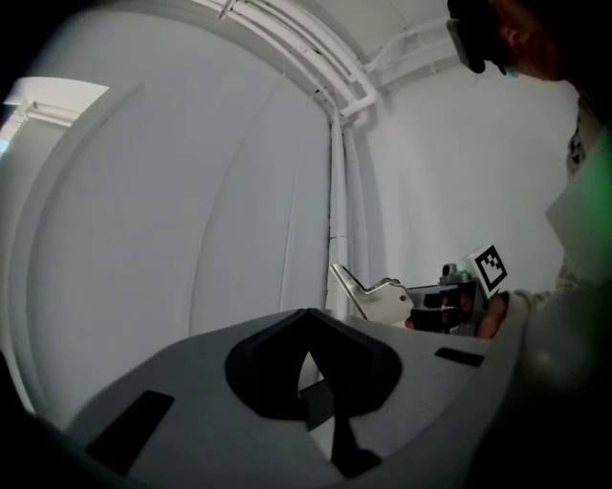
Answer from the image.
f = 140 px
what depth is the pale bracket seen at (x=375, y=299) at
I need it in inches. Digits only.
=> 7.1
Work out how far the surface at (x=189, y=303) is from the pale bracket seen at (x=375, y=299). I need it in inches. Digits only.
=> 16.3
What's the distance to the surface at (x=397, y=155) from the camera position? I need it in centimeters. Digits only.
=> 103.3
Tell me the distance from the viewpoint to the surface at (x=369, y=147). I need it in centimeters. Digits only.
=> 125.3
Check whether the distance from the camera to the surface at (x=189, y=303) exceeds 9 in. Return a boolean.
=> true
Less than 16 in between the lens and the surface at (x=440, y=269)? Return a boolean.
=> false
